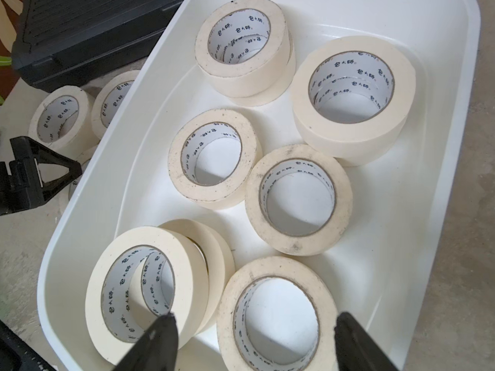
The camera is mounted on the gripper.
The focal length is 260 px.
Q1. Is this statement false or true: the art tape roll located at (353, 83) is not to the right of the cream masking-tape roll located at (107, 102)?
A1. false

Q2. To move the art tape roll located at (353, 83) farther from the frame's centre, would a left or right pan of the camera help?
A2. left

